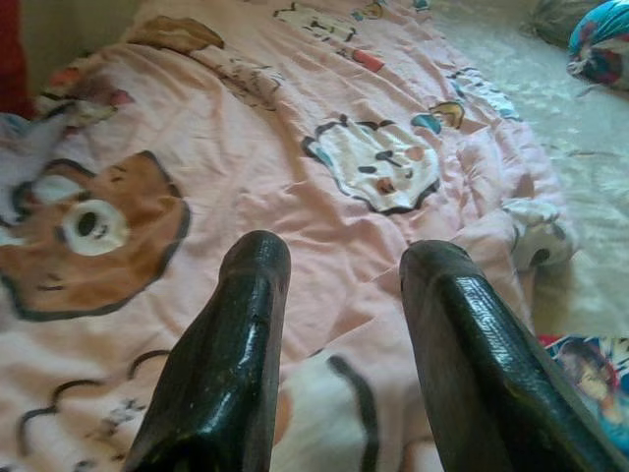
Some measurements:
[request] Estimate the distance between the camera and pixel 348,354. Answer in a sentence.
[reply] From where the picture was taken, pixel 348,354 is about 21.3 cm away.
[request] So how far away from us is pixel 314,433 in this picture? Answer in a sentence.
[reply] In this image, the depth of pixel 314,433 is roughly 17.7 cm.
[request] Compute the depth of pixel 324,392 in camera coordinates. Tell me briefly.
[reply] Looking through the camera, pixel 324,392 is about 19.0 cm away.
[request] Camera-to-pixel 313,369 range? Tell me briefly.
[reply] The camera's distance to pixel 313,369 comes out to 20.3 cm.
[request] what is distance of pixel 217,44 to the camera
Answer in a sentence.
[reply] The estimated depth of pixel 217,44 from the camera is 67.5 cm.
